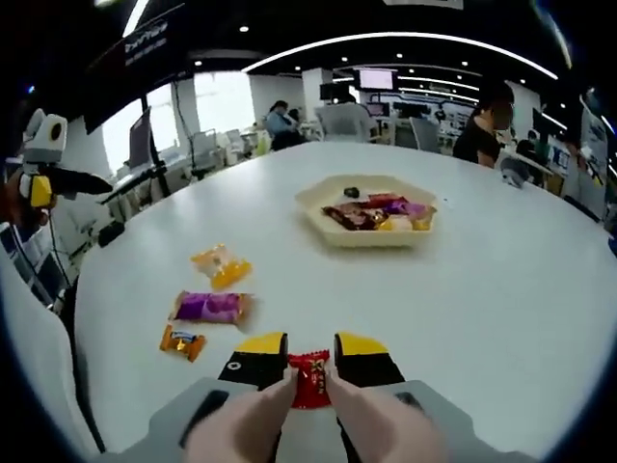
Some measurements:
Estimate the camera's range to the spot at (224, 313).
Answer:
I'd estimate 15.9 cm.
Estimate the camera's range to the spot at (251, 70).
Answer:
I'd estimate 401.9 cm.
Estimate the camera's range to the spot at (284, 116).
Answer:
I'd estimate 236.5 cm.
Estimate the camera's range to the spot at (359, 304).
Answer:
I'd estimate 16.9 cm.
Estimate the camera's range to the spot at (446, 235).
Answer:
I'd estimate 23.6 cm.
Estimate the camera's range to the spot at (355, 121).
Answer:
I'd estimate 154.0 cm.
